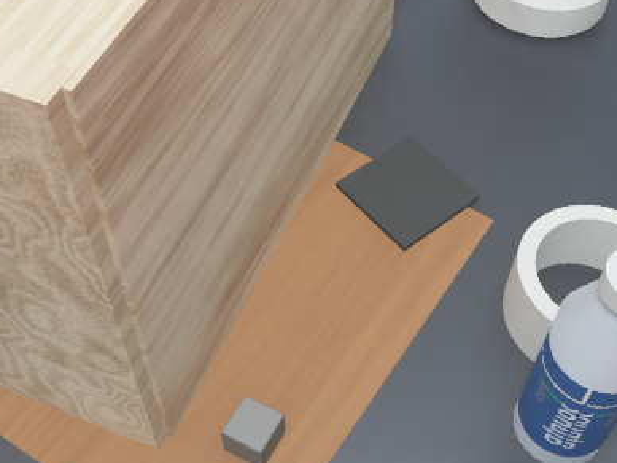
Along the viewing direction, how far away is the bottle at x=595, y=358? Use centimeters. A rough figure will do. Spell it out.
forty centimetres
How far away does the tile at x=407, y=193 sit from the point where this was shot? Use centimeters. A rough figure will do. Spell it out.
sixty centimetres
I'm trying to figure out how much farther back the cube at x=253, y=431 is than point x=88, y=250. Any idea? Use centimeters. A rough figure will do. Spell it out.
thirteen centimetres
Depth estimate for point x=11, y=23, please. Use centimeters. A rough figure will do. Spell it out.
thirty centimetres
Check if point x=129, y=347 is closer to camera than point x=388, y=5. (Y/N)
Y
